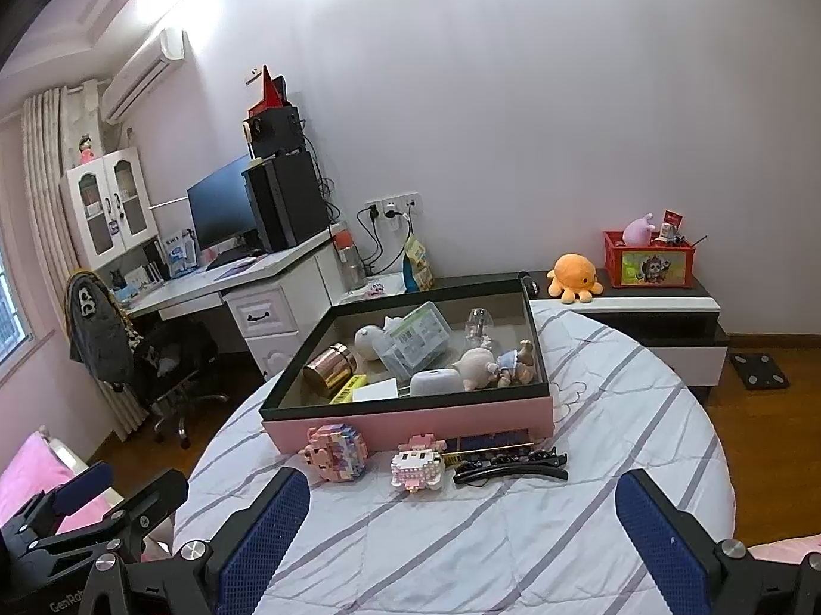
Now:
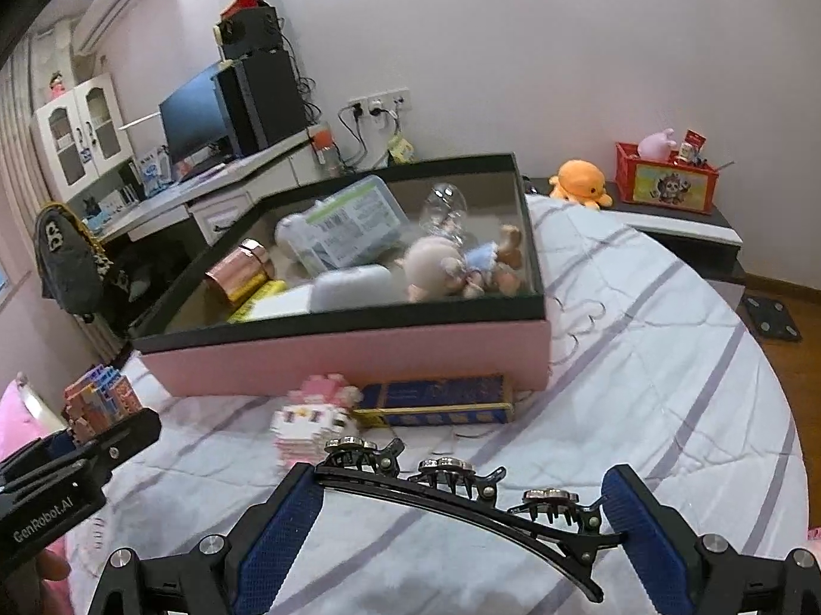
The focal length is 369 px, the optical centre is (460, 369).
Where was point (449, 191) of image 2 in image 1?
[481, 312]
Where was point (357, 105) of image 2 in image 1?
[373, 207]
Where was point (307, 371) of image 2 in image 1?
[409, 432]
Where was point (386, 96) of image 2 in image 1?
[399, 199]
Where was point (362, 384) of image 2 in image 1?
[445, 439]
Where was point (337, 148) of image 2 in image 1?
[356, 248]
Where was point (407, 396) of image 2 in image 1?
[473, 443]
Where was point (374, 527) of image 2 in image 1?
[462, 514]
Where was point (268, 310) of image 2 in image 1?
[366, 394]
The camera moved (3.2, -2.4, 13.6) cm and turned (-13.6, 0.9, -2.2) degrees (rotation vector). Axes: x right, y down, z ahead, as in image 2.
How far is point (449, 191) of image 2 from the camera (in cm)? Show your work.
Same point in image 1: (481, 312)
Lens distortion: too large to triangulate
Depth by eye ≈ 26.2 cm
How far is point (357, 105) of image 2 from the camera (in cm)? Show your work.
Same point in image 1: (373, 207)
Lens distortion: too large to triangulate
Depth by eye ≈ 108.0 cm
